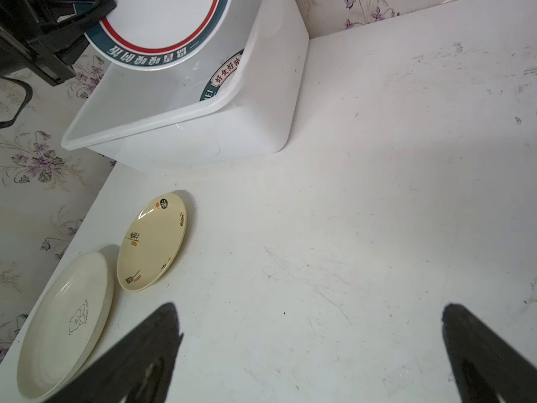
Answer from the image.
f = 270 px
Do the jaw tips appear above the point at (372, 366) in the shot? Yes.
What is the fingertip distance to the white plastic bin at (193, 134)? 348 millimeters.
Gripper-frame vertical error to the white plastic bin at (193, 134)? Down: 54 millimeters.
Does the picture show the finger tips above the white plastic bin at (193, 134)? No.
